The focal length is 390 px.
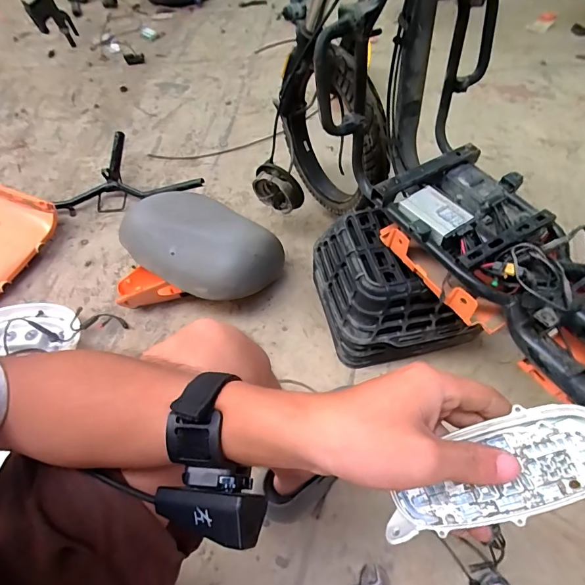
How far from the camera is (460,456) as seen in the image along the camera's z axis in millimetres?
208

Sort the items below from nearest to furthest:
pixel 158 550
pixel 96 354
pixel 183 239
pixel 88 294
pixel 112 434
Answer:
pixel 112 434 < pixel 96 354 < pixel 158 550 < pixel 183 239 < pixel 88 294

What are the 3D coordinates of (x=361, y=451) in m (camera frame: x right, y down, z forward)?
(0.036, 0.083, 0.202)

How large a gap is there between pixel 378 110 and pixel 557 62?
1.207 metres

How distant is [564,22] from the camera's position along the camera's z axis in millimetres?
1582

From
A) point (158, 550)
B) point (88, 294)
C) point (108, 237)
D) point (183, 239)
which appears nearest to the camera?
point (158, 550)

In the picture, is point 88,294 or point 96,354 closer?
point 96,354

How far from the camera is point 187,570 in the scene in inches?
23.83

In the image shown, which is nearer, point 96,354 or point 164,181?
point 96,354

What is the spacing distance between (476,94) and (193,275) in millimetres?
1182

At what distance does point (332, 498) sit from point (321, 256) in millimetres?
439

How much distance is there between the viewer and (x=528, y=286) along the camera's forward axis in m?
0.528

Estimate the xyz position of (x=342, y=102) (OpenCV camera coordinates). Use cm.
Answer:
(9.7, -37.2, 75.5)

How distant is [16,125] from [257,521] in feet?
4.650

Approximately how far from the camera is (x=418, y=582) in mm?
590

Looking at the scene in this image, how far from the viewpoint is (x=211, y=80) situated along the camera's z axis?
1.297 meters

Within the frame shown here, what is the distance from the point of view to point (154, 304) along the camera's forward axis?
85.7cm

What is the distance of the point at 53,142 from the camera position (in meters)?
1.151

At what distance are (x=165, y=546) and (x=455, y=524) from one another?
254mm

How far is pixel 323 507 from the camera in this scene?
649 mm

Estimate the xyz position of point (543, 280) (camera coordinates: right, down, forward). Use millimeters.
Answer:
(357, -17, 550)

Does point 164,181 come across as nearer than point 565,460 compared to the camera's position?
No

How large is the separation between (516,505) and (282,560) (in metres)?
0.517
